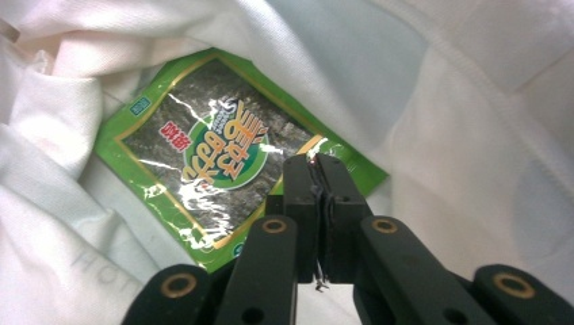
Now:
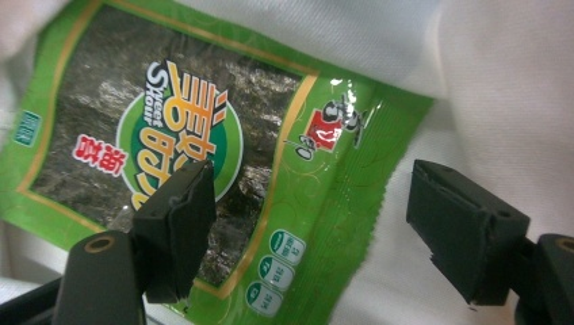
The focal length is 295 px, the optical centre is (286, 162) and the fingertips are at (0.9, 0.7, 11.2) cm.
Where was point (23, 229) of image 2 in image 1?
[104, 161]
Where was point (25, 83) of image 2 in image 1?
[147, 81]
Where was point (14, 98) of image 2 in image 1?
[136, 87]
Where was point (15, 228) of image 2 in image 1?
[97, 159]
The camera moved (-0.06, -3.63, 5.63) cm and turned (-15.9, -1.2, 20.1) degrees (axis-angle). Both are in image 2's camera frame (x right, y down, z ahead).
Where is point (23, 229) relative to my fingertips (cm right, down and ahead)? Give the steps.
Same point in image 1: (104, 161)
Lens distortion: small
With the camera's turn undone = (104, 161) rotated by (15.9, 1.2, -20.1) degrees = (107, 142)
Shift in y = 142 - 229 = -87 px
Pixels from centre = 142 - 162 = -20 px
Depth = (focal length × move down - pixels from centre × move ahead) / shift = (295 × (-3.63) - (-20) × 5.63) / (-87) = (-1070.85 - (-112.6)) / (-87) = -958.25 / (-87) = 11.0 cm
Right of the camera = (x - centre x) × depth / focal length = (23 - 286) × 11.0 / 295 = -9.8 cm
Down from the camera = (y - centre y) × depth / focal length = (229 - 162) × 11.0 / 295 = 2.5 cm
Offset = (right, down, depth) - fingertips = (-9.8, 2.5, 11.0) - (0.9, 0.7, 11.2) = (-10.7, 1.8, -0.2) cm
Between the fingers? no
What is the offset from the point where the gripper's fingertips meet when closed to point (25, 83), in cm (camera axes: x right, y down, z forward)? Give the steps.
Same point in image 1: (147, 81)
Lens distortion: small
With the camera's turn undone = (147, 81) rotated by (15.9, 1.2, -20.1) degrees = (105, 46)
Shift in x = 105 - 25 = 80 px
Pixels from centre = 105 - 286 = -181 px
Depth = (focal length × move right - pixels from centre × move ahead) / shift = (295 × (-0.06) - (-181) × 5.63) / 80 = (-17.7 - (-1019.03)) / 80 = 1001.33 / 80 = 12.5 cm
Right of the camera ≈ -11.2 cm
Down from the camera ≈ -3.4 cm
Offset = (right, down, depth) - fingertips = (-11.2, -3.4, 12.5) - (0.9, 0.7, 11.2) = (-12.1, -4.1, 1.3) cm
Between the fingers? no
